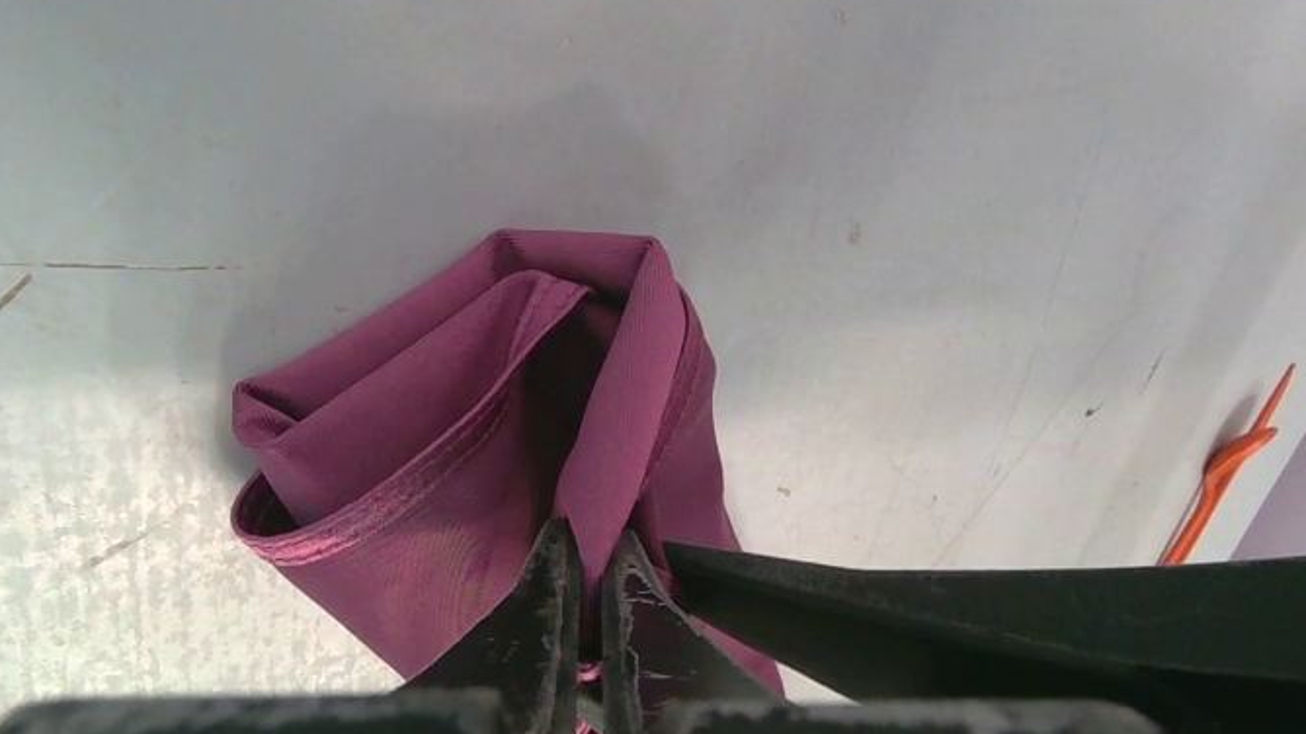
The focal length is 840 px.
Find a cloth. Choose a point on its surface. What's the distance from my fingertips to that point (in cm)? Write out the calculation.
Where the fingertips would meet: pixel (598, 545), depth ≈ 14.9 cm
Cloth: pixel (502, 410), depth ≈ 14.8 cm
Ahead = object depth - fingertip depth = 14.8 - 14.9 = -0.1 cm
Right of the fingertips ≈ -1.7 cm
Down from the fingertips ≈ -2.4 cm
Distance = √(ahead² + right² + down²) = √((-0.1)² + (-1.7)² + (-2.4)²) = 2.9 cm
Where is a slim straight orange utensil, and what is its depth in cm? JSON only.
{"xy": [1244, 446], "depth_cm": 47.5}
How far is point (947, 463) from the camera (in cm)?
30.2
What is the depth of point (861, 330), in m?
0.23
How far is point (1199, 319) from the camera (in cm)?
37.4
